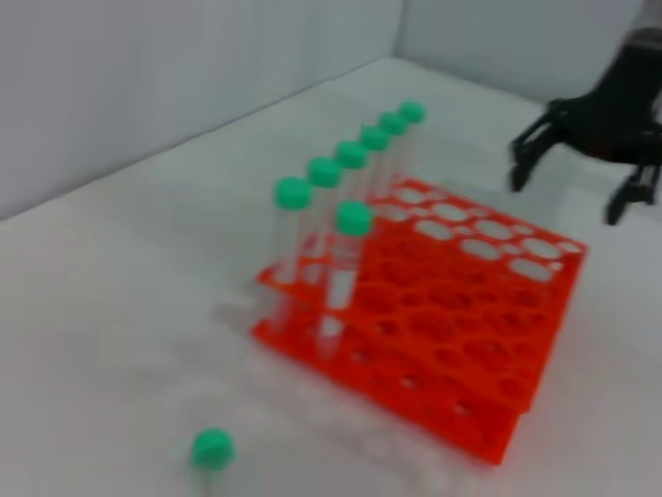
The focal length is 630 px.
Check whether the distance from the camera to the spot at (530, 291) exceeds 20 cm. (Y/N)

Y

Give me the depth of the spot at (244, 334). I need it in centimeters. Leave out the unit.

40.8

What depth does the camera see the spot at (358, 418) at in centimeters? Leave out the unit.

37.0

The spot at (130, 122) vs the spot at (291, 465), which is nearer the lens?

spot at (291, 465)

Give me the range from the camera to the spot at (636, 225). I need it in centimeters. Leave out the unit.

64.6

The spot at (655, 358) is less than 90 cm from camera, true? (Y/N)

Y

